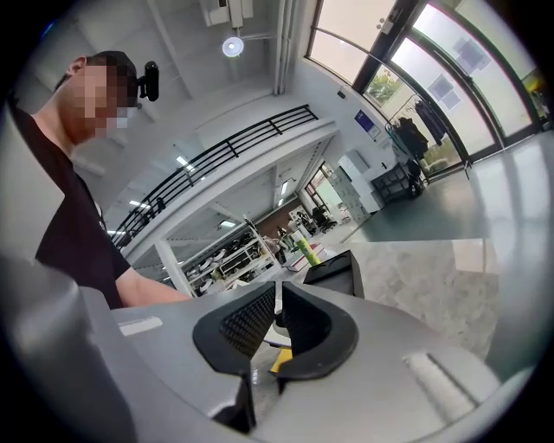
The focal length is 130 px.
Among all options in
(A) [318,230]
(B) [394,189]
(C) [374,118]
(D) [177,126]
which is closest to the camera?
(C) [374,118]

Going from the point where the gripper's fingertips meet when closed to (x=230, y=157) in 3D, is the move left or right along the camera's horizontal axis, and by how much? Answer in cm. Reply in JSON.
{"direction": "left", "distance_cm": 120.6}

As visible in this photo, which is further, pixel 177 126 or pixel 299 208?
pixel 299 208

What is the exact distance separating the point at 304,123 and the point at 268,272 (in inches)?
164.20

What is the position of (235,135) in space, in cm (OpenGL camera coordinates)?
(-114.8, 217.0, -304.5)

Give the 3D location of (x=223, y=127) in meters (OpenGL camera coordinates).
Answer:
(-1.644, 2.661, -3.266)

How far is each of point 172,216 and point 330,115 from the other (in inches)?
189.41

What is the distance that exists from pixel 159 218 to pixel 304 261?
11.000ft

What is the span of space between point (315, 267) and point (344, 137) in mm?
3859

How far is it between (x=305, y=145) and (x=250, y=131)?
5.115ft

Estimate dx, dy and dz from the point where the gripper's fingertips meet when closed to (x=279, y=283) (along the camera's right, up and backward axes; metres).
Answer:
(0.007, -0.400, -0.730)

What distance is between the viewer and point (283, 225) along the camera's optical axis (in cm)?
668.0

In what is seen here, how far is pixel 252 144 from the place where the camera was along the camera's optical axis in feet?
10.188

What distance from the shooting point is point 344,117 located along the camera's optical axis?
2627mm

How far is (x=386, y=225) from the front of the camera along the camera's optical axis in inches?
80.65

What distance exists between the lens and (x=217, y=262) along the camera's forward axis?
2565 millimetres

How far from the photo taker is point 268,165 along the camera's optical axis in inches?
114.12

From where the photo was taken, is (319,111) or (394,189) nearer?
(394,189)

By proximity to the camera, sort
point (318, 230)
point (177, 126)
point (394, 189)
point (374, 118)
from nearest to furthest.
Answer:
1. point (374, 118)
2. point (394, 189)
3. point (177, 126)
4. point (318, 230)

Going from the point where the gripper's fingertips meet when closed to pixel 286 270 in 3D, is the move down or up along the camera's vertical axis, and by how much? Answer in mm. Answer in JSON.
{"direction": "down", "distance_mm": 371}

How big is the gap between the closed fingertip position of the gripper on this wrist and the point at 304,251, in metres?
0.648

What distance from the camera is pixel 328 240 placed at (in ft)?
14.178

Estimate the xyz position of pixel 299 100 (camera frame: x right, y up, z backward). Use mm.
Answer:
(680, 3828, -3428)

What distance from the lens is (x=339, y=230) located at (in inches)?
174.14

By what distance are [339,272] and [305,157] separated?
179.57 inches

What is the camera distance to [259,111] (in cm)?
336.2

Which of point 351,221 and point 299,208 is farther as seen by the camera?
point 299,208
